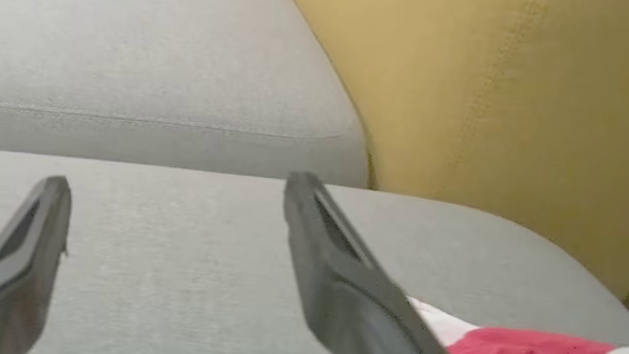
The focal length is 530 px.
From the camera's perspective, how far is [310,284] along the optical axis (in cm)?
9.2

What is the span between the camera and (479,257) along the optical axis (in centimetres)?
40.9

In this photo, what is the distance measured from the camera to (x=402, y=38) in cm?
60.7

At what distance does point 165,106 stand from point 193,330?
0.980 feet

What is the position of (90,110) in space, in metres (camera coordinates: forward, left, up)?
(0.476, 0.212, 0.063)

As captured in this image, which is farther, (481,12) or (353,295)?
(481,12)

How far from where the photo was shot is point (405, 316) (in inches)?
3.18

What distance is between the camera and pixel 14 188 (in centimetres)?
31.1

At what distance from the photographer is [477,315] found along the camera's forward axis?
0.347 metres

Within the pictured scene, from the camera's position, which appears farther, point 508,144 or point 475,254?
point 508,144

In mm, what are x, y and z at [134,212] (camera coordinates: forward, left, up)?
(322, 112, -23)

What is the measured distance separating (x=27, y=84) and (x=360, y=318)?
0.490m

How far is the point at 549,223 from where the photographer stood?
58.8 cm

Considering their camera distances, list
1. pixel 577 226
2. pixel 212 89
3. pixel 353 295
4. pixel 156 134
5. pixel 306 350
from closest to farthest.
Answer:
pixel 353 295
pixel 306 350
pixel 156 134
pixel 212 89
pixel 577 226

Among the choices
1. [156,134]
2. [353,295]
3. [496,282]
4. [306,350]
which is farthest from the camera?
[156,134]

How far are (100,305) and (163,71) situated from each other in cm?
34.0

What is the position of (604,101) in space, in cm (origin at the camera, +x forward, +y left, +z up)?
(51.5, -23.7, 6.4)

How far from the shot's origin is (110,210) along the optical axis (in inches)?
12.48

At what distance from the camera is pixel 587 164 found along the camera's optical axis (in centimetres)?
55.4

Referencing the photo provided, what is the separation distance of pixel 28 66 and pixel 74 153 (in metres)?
0.107

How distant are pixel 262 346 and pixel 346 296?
7.73 inches

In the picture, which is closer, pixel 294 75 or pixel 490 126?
pixel 490 126

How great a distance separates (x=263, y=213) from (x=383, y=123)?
0.288m
